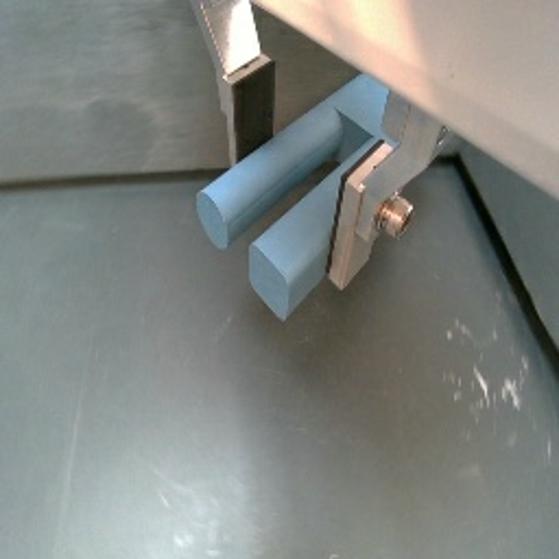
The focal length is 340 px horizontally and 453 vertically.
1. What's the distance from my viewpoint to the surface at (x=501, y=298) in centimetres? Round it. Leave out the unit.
21
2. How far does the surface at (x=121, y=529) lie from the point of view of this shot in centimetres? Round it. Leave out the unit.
15
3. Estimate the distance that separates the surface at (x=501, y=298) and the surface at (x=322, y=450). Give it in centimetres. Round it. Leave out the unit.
13
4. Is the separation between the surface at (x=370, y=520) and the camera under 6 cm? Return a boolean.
false
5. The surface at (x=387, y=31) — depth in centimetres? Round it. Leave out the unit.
7
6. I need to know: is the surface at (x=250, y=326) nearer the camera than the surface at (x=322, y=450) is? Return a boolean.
false
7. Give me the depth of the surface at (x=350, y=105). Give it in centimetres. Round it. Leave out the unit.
18
